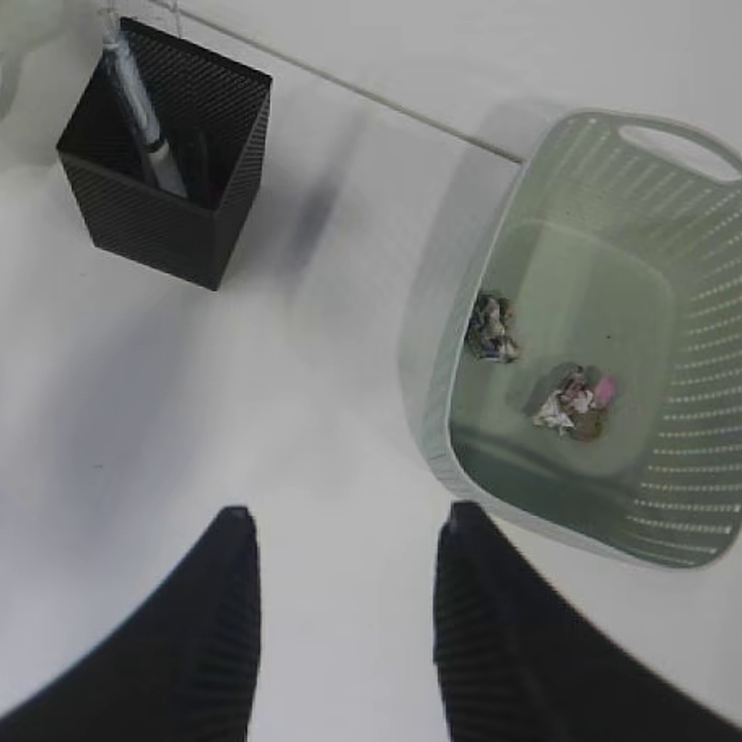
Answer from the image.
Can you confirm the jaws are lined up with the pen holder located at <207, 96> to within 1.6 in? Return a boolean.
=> False
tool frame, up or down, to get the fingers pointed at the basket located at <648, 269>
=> Go down.
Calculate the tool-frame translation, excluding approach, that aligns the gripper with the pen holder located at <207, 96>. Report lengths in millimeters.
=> It's 61 mm left and 29 mm up.
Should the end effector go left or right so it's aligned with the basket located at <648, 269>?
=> Right, judging by the image.
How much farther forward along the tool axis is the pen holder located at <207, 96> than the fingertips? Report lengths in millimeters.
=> Looks like 306 mm.
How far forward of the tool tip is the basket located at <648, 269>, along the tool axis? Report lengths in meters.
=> Around 0.358 m forward.
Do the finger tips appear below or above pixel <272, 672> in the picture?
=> The finger tips appear above pixel <272, 672> in the picture.
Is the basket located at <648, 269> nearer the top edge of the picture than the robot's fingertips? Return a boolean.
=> True.
